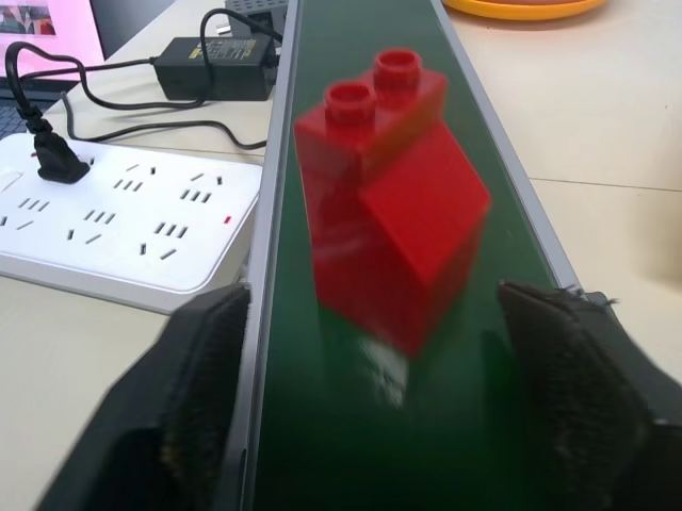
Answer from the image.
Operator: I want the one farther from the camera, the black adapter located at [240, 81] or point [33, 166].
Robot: The black adapter located at [240, 81]
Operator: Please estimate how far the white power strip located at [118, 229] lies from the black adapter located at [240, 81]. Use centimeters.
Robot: About 17.1 centimeters
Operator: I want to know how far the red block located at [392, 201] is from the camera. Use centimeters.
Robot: About 8.9 centimeters
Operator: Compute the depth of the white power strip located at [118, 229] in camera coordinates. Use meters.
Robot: About 0.209 meters
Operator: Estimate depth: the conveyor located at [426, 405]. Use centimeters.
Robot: About 9.7 centimeters
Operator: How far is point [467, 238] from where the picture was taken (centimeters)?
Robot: About 9.5 centimeters
